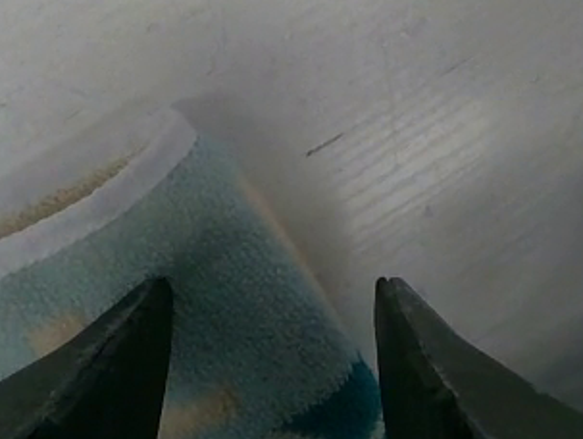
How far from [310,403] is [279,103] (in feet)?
0.223

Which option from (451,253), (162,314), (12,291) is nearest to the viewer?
(162,314)

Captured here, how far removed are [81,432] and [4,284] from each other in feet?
0.261

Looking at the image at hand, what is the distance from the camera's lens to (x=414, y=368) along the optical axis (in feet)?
0.324

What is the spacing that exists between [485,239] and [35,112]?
106 millimetres

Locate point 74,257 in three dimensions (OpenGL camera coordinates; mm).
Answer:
(-45, -8, -158)

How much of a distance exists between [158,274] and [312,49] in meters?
0.059

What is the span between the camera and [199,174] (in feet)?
0.515

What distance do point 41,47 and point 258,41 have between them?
4.6 cm

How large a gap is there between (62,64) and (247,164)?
45mm

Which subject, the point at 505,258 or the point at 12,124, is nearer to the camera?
the point at 12,124

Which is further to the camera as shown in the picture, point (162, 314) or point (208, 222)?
point (208, 222)

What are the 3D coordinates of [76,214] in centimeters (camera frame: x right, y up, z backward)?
(-4.5, 0.1, -15.7)

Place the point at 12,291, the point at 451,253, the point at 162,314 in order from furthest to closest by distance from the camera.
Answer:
the point at 451,253 > the point at 12,291 > the point at 162,314

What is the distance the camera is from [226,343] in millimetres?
167

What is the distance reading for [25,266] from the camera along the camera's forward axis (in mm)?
158

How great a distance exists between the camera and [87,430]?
9.0 cm

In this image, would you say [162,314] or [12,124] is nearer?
[162,314]

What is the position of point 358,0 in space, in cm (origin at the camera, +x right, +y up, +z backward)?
(1.5, 4.8, -16.1)

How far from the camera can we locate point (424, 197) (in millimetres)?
175

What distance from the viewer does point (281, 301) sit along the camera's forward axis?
0.544ft

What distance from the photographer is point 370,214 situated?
0.174 m

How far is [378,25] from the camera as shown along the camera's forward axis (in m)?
0.163
